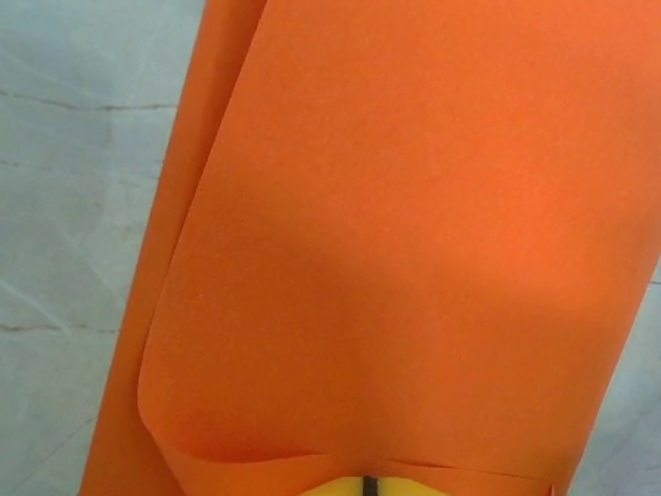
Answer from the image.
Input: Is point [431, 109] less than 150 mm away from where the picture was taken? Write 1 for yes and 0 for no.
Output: 1
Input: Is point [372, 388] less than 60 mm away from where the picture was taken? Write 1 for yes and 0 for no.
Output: 0
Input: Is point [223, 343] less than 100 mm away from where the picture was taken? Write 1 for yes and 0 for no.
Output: 1
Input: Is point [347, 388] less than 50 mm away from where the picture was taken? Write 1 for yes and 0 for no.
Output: 0
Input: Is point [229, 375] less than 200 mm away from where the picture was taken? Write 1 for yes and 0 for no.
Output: 1
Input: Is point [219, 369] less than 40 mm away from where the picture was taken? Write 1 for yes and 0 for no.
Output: 0
